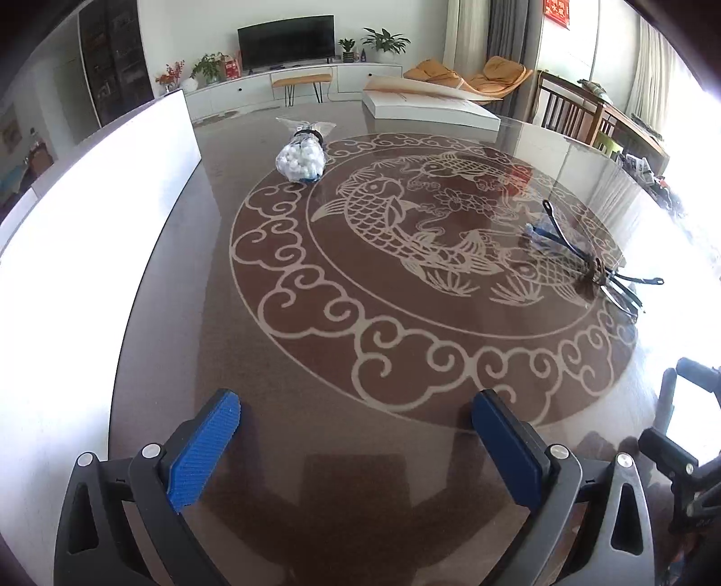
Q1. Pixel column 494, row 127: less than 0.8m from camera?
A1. Yep.

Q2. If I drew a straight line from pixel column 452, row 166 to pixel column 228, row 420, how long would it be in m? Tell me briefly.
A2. Roughly 0.282m in a straight line.

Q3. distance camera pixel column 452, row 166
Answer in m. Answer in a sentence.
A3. It's about 0.240m away.

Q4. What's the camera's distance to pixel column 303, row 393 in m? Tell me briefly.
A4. About 0.119m.

